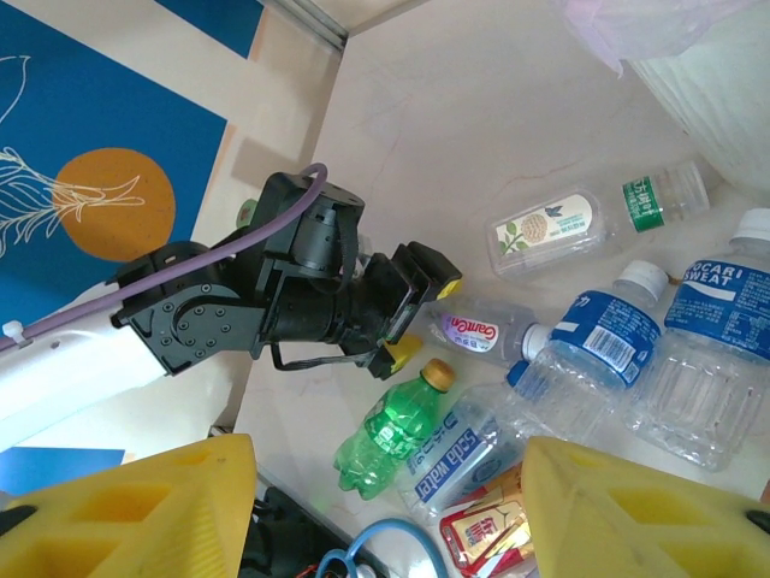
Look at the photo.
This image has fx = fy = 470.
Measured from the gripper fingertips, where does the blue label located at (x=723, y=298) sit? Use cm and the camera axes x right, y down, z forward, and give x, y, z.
19.9, -2.8, 18.1
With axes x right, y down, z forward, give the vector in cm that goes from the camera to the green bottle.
1.6, 12.5, 43.8
